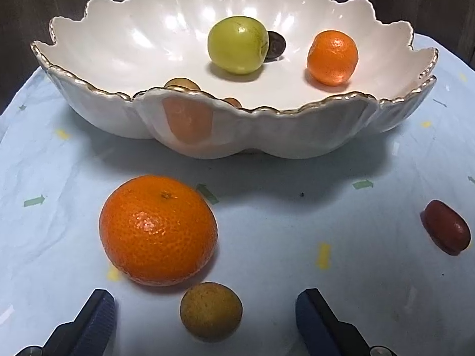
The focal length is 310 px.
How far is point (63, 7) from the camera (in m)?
0.333
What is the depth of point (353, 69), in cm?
19.4
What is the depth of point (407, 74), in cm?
15.6
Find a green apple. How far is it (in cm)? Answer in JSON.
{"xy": [237, 40], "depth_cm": 19.4}
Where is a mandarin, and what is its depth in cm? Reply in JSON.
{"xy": [157, 224], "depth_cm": 10.6}
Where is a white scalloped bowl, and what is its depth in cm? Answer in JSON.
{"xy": [110, 62], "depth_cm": 22.6}
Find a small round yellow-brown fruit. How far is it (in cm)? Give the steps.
Position in the image: (209, 305)
Opposite edges: (182, 297), (238, 325)
Span in the image = sqrt((238 - 182)**2 + (325 - 297)**2) = 63 px
Physical span ~ 2.3 cm
Distance = focal length * physical span / span in the image = 310 * 2.3 / 63 = 11.3 cm
